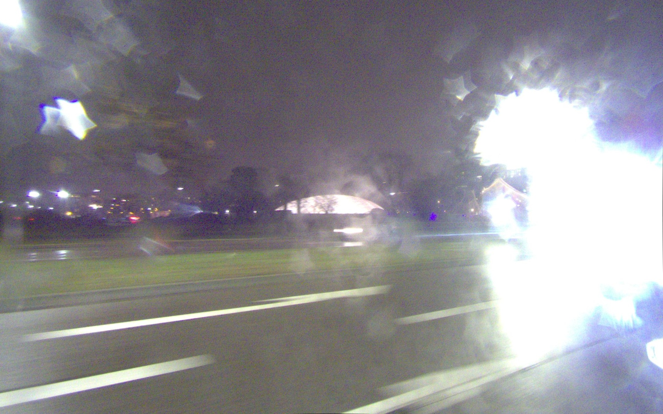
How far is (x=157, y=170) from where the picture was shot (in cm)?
2029

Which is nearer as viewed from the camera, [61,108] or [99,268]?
[99,268]

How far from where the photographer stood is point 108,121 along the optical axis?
1649cm

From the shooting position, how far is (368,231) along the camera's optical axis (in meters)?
22.4

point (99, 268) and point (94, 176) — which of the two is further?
point (94, 176)

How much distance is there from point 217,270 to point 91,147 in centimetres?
1674

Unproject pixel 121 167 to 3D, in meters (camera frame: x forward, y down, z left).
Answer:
(20.27, -2.39, 12.66)

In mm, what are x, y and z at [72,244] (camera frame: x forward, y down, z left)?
(16425, 1644, 12634)

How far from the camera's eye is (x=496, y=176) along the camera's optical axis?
35291 mm

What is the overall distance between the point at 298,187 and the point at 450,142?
1797cm

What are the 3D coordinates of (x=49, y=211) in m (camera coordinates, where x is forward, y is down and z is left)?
(42.71, 0.24, 35.72)

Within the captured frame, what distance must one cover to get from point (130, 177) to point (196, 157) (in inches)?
167

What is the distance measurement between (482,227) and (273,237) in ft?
84.8

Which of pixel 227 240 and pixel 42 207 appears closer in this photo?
pixel 227 240

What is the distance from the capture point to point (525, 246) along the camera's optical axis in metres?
12.7

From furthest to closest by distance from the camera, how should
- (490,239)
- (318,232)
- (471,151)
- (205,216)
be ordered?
(205,216), (471,151), (318,232), (490,239)

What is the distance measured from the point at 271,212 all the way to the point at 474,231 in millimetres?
47104

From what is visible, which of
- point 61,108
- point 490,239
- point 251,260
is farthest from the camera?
point 61,108

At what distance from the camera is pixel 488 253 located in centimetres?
1082

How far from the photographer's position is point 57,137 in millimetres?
17806

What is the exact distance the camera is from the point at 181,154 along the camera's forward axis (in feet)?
65.8

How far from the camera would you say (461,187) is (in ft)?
116

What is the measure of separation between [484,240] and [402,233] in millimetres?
8706
